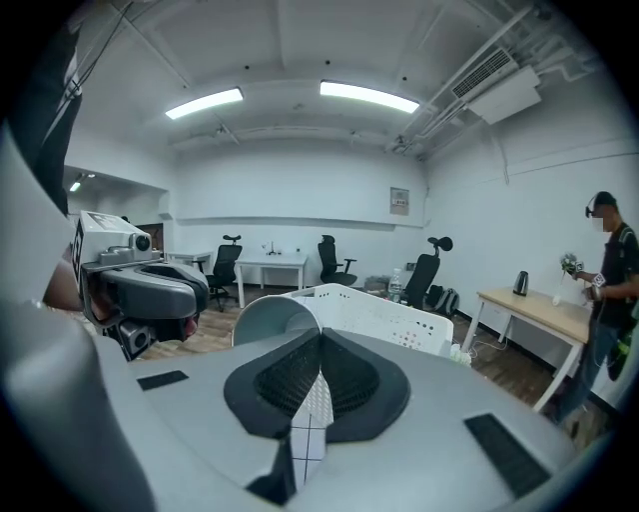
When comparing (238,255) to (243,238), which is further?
(243,238)

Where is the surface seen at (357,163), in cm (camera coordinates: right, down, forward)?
(74.7, -185.4, 271.4)

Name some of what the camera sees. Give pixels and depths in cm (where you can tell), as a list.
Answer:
- cup [272,323]
- basket [384,312]: 36.2 cm

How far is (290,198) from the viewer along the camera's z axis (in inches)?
108.52

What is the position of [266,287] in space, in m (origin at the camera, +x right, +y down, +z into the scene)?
(-1.157, 0.673, 3.049)

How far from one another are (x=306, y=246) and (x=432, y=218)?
108.43 inches

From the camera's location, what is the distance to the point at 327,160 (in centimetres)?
267.8

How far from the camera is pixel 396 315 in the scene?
13.29 inches

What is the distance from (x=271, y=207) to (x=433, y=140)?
11.670 feet

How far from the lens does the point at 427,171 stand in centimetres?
271.9

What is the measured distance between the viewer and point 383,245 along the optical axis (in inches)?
118.76

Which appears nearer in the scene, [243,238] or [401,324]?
[401,324]

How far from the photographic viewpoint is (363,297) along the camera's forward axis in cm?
41.1

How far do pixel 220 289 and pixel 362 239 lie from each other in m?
2.849

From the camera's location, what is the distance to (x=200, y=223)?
2.759 metres

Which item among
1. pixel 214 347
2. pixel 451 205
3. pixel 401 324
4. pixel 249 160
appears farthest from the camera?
pixel 249 160

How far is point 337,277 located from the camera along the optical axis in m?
2.585

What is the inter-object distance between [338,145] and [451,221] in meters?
2.619
